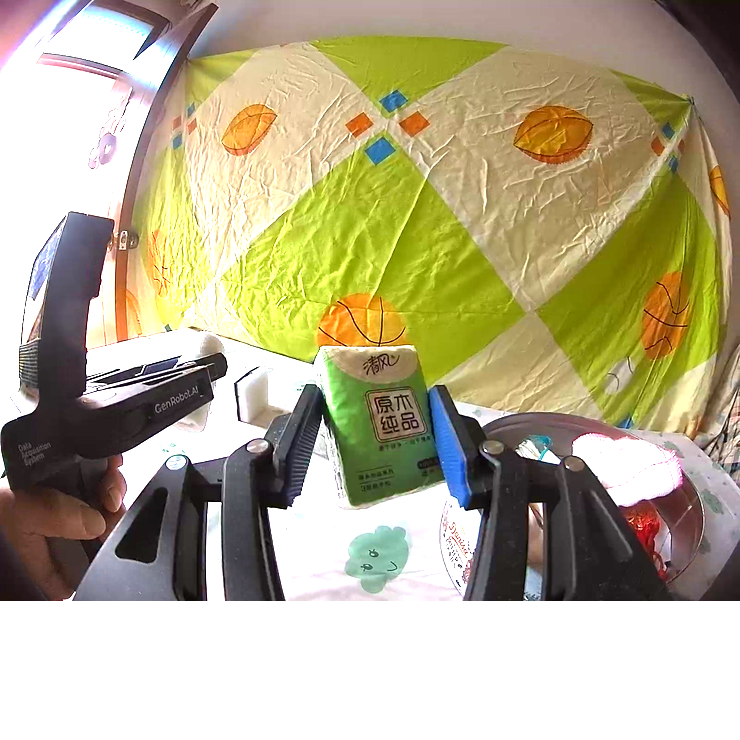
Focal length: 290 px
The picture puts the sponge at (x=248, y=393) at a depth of 0.30 m.
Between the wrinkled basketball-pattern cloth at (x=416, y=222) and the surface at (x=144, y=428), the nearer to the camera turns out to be the surface at (x=144, y=428).
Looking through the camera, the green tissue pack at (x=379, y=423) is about 0.10 m away.
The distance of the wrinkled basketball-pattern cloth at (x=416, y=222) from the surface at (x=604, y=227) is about 0.30 m.
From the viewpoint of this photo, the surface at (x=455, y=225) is 0.37 m away.
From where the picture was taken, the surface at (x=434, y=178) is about 0.37 m away.
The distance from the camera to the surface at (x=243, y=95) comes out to 0.44 m.
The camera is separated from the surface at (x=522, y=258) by 0.36 m.
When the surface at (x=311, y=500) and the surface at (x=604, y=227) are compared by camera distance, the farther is the surface at (x=604, y=227).
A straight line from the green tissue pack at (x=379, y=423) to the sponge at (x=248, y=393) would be 0.25 m long.
